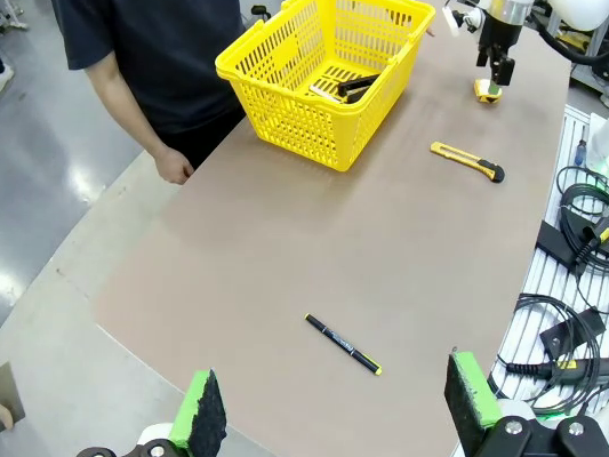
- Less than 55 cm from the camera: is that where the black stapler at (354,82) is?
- No
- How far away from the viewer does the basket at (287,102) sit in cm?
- I'd estimate 59.2 cm.
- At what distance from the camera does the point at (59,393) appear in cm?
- 137.1 cm, roughly.
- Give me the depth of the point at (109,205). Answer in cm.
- Maybe 184.7 cm.
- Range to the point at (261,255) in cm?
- I'd estimate 64.6 cm.
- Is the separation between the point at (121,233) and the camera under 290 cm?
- Yes
